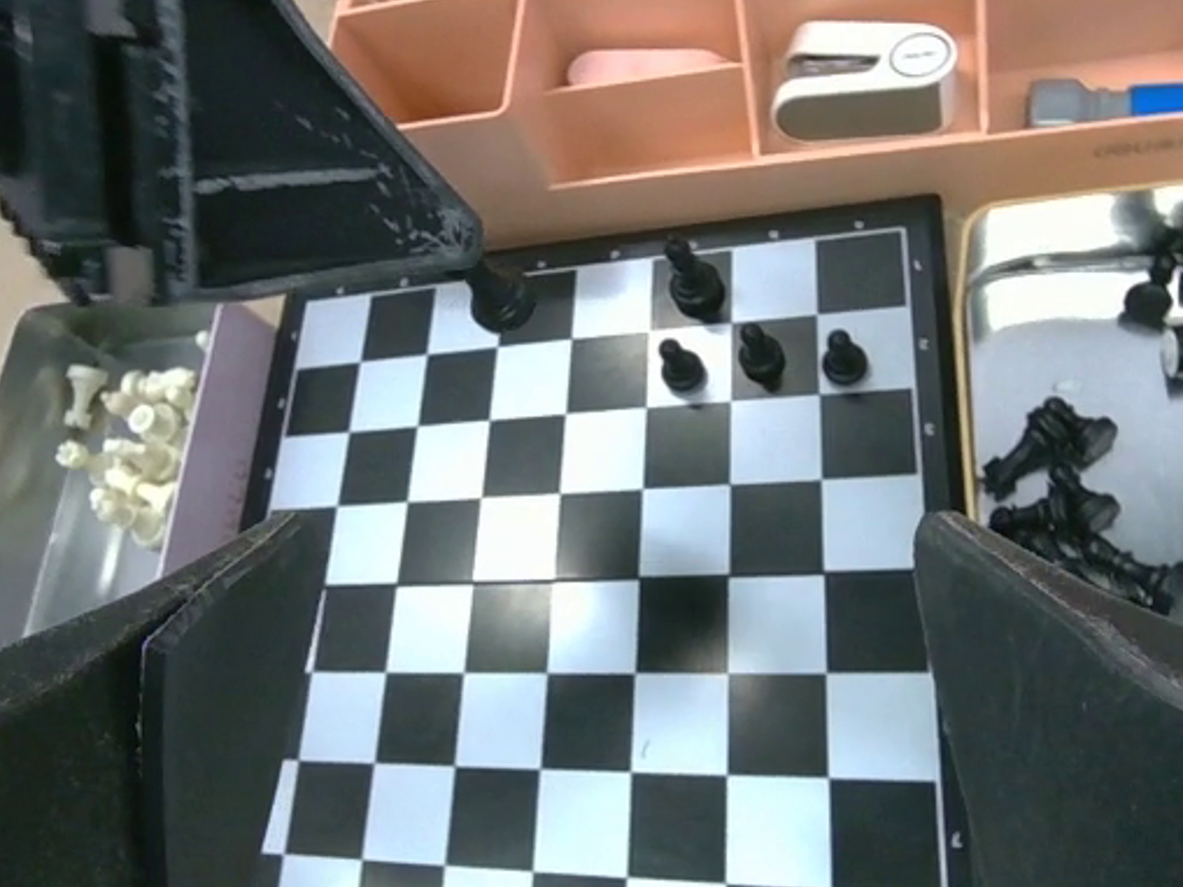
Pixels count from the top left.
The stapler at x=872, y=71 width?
4.1 centimeters

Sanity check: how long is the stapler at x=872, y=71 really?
5.9 centimeters end to end.

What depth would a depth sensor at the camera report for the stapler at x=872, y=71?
Looks like 35.3 centimeters.

